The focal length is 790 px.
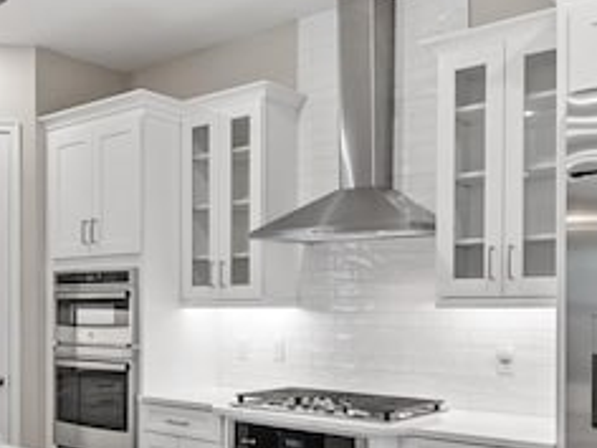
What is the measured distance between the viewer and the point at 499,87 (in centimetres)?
331

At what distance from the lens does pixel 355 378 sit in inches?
156

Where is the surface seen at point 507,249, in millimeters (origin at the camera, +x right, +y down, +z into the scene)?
(835, 115, 3217)

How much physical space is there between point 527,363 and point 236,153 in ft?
6.01

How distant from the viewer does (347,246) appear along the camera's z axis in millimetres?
4051

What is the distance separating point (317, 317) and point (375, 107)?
3.61 ft

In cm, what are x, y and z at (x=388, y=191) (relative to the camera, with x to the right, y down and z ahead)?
(41, -14, 373)

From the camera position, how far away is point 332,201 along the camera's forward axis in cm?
368

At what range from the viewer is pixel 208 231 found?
4.29m

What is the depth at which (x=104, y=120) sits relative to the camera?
4.40 metres

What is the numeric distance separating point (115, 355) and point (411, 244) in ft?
5.54

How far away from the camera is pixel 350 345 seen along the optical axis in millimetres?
3994

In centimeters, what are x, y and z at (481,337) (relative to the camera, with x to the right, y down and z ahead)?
(83, 53, 358)

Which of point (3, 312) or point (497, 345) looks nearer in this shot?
point (497, 345)

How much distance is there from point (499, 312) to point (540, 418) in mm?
499

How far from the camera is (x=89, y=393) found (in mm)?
4302

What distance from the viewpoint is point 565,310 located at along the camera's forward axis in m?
2.79

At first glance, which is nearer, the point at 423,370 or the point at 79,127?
the point at 423,370

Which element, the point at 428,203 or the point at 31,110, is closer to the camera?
the point at 428,203

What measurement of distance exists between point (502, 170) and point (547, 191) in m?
0.20

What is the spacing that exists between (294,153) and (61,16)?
1.45 meters
